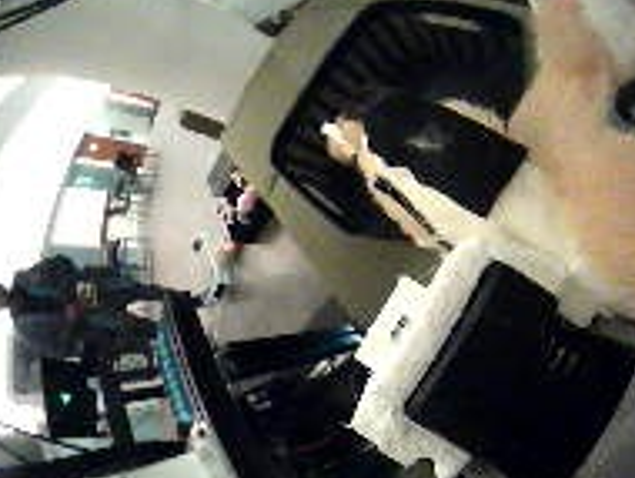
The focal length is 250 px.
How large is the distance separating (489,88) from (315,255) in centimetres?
46.9

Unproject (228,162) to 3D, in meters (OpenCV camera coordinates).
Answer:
(-0.601, -0.536, 1.692)

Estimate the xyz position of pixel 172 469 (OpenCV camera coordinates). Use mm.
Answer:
(-213, 292, 219)

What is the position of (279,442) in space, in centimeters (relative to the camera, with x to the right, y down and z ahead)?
(-11.8, 52.3, 51.6)

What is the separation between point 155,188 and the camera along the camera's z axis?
479.5 centimetres

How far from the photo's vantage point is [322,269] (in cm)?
53.9

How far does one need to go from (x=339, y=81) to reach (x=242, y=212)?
1043 millimetres

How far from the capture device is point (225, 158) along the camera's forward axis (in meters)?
1.742

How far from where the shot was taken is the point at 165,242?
356.2cm

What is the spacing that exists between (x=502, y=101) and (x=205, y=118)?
91.76 inches

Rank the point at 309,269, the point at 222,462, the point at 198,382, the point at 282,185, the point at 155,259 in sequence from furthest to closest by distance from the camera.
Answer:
1. the point at 155,259
2. the point at 309,269
3. the point at 282,185
4. the point at 198,382
5. the point at 222,462

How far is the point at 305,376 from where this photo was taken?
2.140 feet

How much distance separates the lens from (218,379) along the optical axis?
0.320 metres

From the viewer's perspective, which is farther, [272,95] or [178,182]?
[178,182]

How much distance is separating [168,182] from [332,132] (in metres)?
4.457

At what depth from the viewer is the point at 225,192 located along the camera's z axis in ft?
5.486

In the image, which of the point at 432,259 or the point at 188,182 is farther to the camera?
the point at 188,182

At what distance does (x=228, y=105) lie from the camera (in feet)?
4.214

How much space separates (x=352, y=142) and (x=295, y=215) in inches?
10.68

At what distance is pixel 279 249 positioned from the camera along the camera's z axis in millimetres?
1442

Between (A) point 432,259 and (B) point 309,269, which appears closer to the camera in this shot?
(A) point 432,259

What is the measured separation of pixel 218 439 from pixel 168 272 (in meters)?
3.575

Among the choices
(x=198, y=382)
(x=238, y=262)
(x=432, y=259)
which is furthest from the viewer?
(x=238, y=262)
